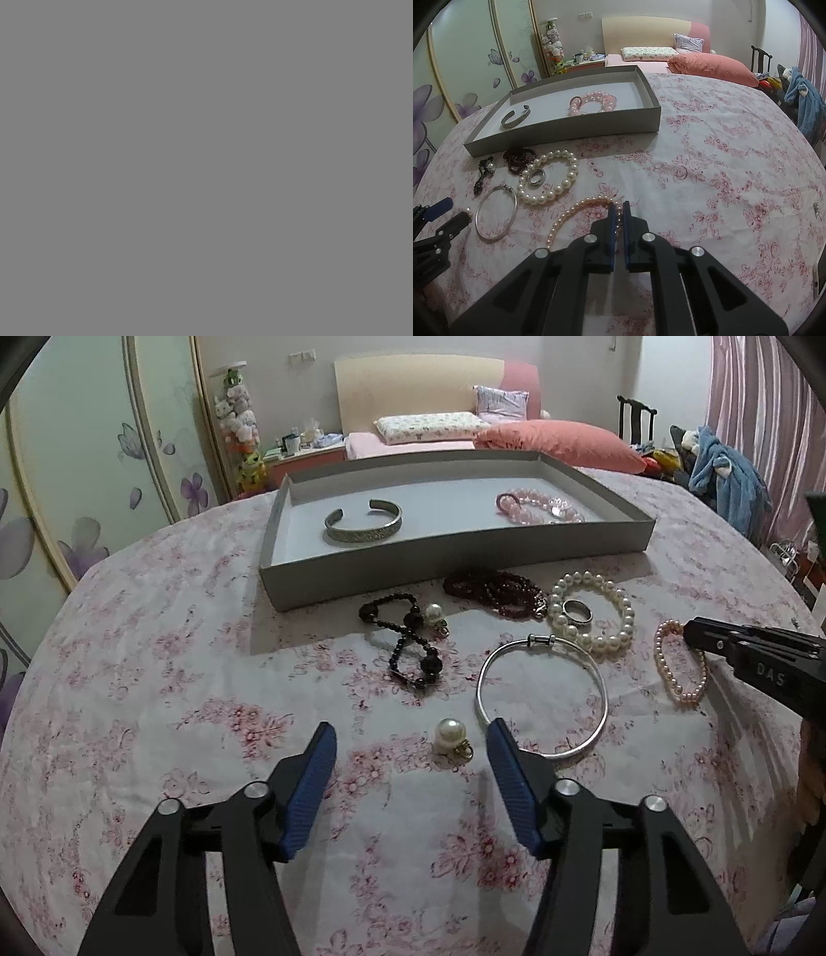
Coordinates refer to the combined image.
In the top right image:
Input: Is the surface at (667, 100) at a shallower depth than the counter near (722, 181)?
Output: no
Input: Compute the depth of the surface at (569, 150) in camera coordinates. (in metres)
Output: It's 0.182 metres away.
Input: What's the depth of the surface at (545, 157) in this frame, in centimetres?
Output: Looks like 17.1 centimetres.
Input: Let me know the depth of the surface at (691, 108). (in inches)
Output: The depth is 8.9 inches.
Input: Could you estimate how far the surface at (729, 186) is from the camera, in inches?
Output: I'd say 5.2 inches.
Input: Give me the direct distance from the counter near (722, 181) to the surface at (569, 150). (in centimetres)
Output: roughly 17.3 centimetres
